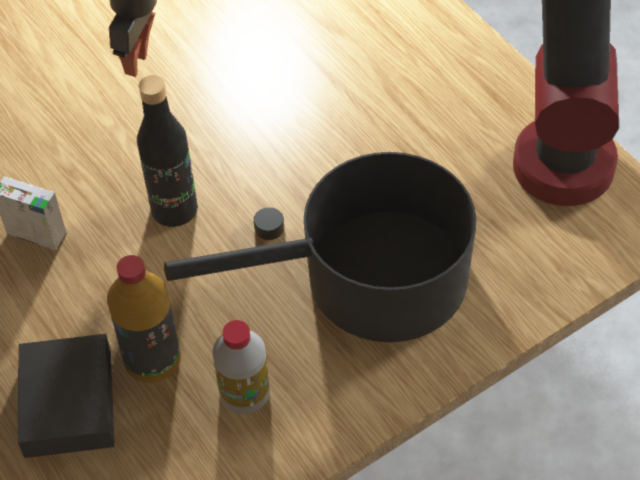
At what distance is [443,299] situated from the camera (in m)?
1.628

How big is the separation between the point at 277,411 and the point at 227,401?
5.9 cm

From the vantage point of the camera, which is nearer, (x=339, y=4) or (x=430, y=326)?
(x=430, y=326)

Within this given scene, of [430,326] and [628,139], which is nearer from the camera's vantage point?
[430,326]

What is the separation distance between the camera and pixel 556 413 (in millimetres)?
2640

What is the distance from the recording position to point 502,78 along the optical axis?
1.910 meters

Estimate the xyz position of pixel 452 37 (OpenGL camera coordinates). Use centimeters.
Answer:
(18.4, 28.1, -195.8)

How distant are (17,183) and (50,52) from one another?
0.313 meters

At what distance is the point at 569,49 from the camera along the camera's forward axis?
1590mm

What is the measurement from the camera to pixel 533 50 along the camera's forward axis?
319.1 centimetres

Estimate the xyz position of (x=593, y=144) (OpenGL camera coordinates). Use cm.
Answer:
(32.8, 11.4, -169.1)

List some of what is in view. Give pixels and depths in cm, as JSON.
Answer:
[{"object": "box", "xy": [31, 213], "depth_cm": 171.1}, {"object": "bottle", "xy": [165, 158], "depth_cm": 166.9}]

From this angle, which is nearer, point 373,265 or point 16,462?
point 16,462

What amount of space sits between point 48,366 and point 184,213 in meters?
0.270

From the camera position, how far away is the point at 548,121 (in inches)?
65.59

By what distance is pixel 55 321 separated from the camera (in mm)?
1698

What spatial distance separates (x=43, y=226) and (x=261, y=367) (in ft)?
1.166

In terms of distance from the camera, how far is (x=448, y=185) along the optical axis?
168.4cm
